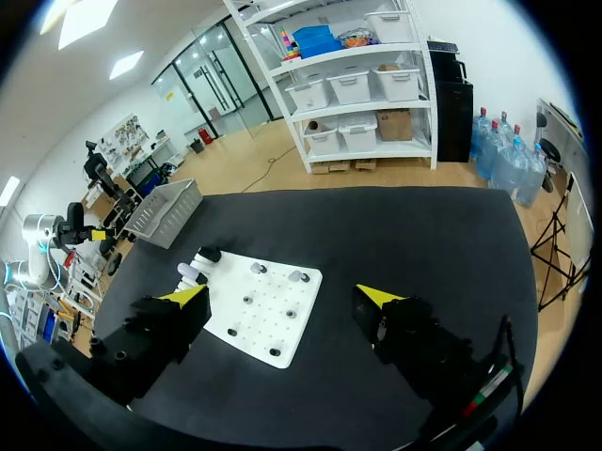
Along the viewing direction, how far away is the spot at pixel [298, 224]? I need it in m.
0.387 meters
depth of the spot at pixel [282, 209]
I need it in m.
0.432 meters
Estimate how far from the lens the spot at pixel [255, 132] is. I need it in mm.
3329 millimeters
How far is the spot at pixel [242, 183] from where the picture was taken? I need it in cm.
221.4 centimeters
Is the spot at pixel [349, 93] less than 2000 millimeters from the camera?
yes
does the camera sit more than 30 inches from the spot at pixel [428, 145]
yes
